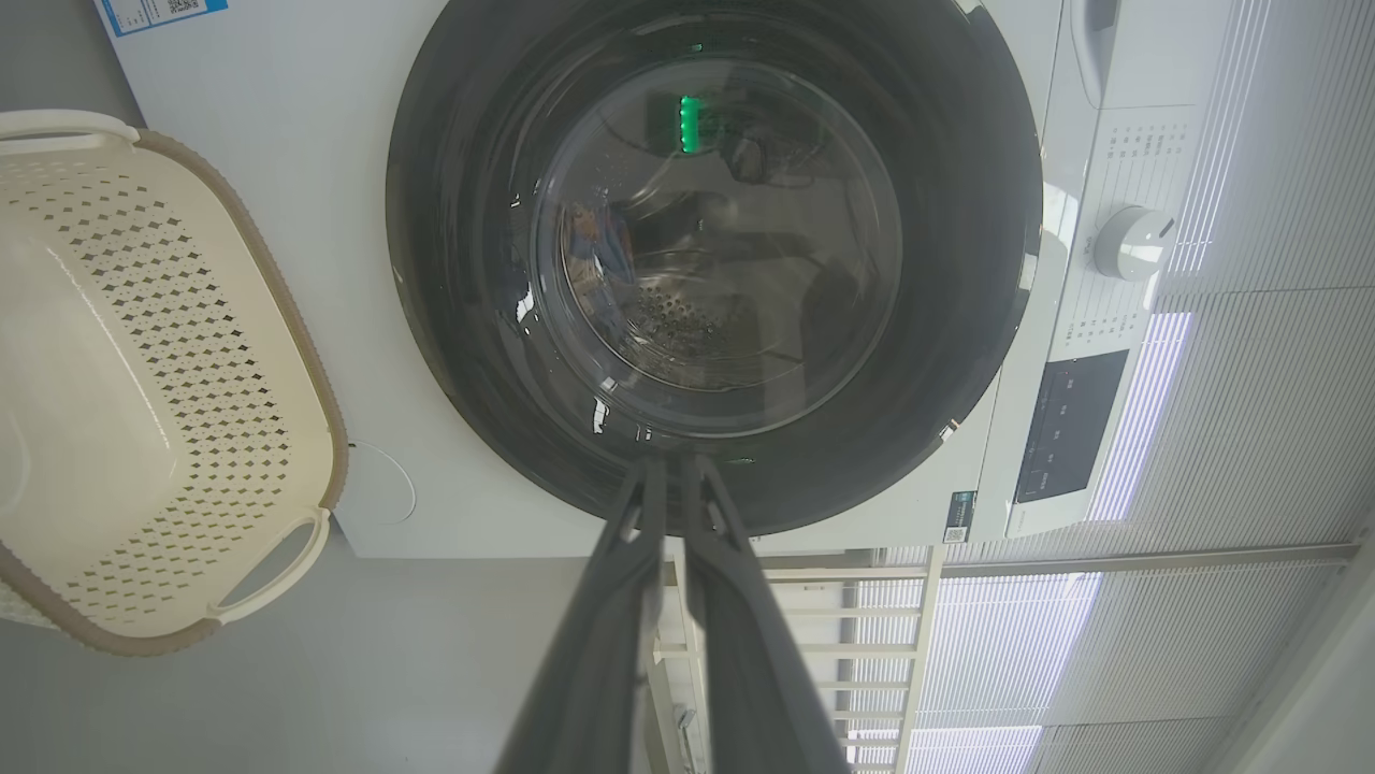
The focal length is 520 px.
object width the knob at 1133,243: 2.1 in.
